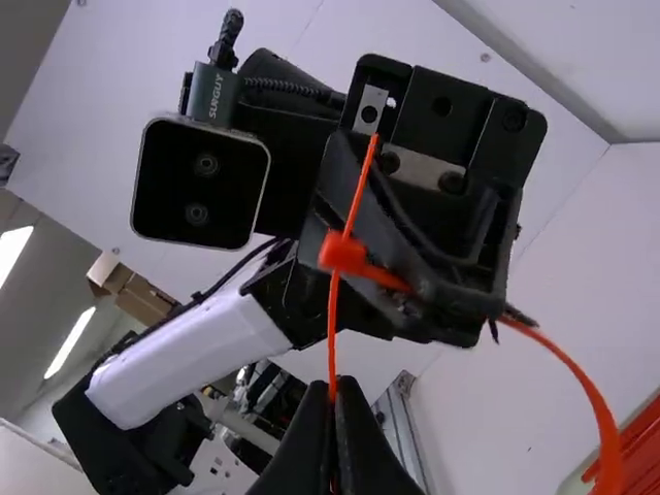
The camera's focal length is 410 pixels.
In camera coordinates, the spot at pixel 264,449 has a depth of 122.0cm.
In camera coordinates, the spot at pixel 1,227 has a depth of 253.3cm.
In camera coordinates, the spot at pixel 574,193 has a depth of 79.4cm.
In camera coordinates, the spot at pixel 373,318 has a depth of 17.2cm.
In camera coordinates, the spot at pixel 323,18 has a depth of 72.9cm.
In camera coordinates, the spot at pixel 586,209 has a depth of 73.0cm.
